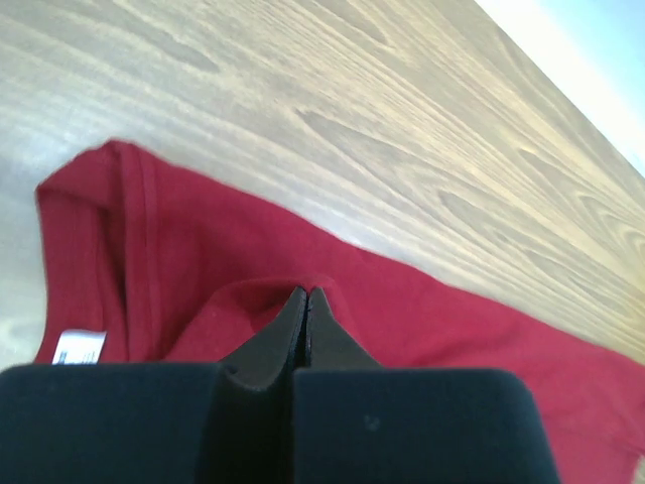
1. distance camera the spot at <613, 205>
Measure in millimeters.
396 mm
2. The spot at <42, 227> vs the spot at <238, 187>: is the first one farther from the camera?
No
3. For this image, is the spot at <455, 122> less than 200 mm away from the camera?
No
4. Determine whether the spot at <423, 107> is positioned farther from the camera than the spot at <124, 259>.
Yes
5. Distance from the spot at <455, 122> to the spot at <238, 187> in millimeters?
171 mm
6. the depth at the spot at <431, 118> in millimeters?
283 mm
